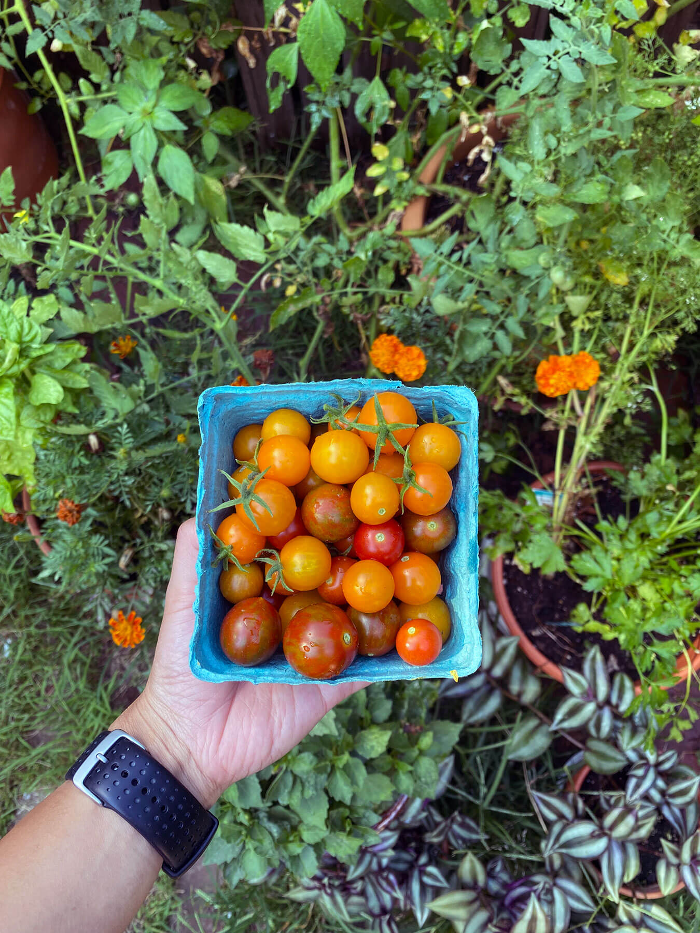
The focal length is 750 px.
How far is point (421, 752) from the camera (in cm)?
42.1
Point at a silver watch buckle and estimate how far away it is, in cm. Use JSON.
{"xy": [100, 758], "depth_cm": 31.8}
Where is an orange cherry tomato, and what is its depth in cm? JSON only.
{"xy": [340, 456], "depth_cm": 27.4}
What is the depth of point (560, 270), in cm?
35.6
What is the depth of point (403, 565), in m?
0.281
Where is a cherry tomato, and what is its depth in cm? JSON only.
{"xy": [320, 641], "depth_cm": 26.0}
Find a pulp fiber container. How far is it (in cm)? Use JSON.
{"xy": [214, 491], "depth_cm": 29.9}
